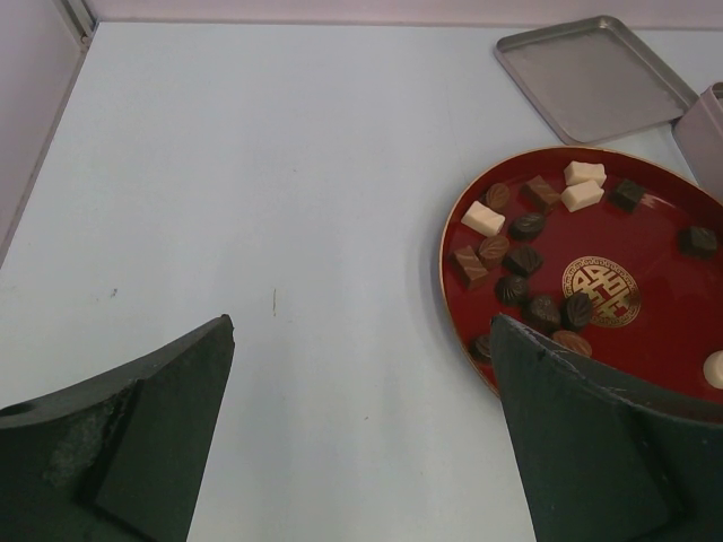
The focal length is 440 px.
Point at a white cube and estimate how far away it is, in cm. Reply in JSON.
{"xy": [581, 172], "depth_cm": 43.8}
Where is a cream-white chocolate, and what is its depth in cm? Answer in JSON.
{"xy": [480, 217], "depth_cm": 41.1}
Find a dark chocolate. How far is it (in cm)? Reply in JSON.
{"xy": [523, 260], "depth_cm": 39.1}
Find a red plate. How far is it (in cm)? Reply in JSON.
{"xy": [663, 338], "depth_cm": 37.5}
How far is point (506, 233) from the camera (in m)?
0.42
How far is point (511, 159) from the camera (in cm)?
43.4
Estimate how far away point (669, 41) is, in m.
0.58
